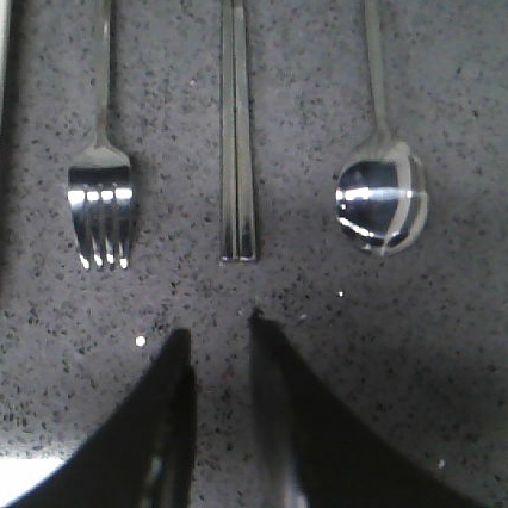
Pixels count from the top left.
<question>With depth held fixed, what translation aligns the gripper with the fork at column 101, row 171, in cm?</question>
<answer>4.7 cm left; 0.5 cm up.</answer>
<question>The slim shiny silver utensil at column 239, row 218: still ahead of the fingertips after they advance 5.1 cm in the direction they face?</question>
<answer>Yes.</answer>
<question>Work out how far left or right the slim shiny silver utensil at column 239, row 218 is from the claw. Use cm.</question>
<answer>0.6 cm right.</answer>
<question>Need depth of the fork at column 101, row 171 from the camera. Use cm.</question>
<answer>22.6 cm.</answer>
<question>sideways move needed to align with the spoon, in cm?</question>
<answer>6.3 cm right.</answer>
